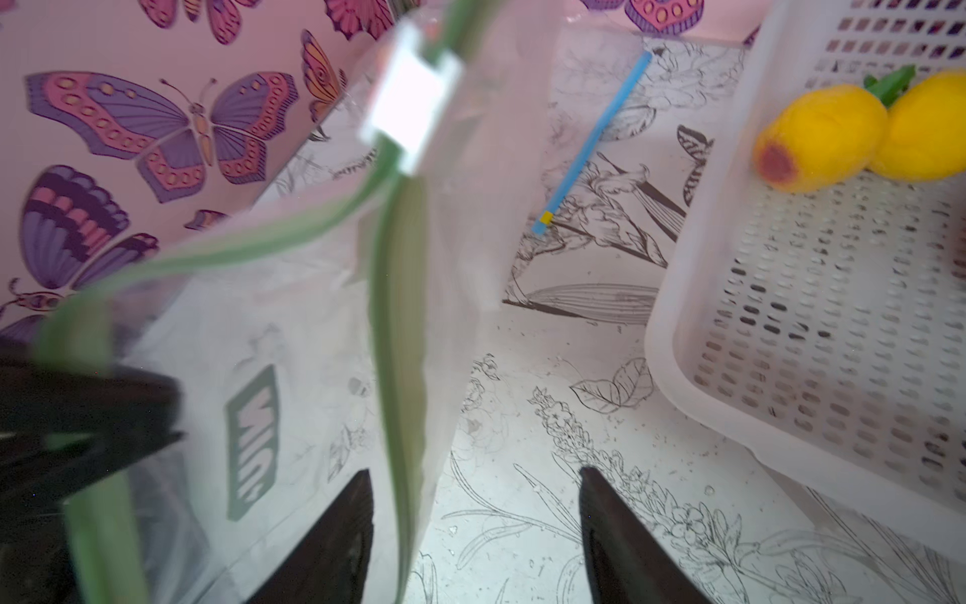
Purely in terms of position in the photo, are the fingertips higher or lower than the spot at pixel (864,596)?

Higher

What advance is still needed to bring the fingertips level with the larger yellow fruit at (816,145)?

209 mm

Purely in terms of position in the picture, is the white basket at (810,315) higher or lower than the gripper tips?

Higher

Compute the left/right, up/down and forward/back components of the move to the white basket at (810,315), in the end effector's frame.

258 mm to the right, 42 mm down, 169 mm forward

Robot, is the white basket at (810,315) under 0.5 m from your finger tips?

Yes

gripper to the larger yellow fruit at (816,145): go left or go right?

Right

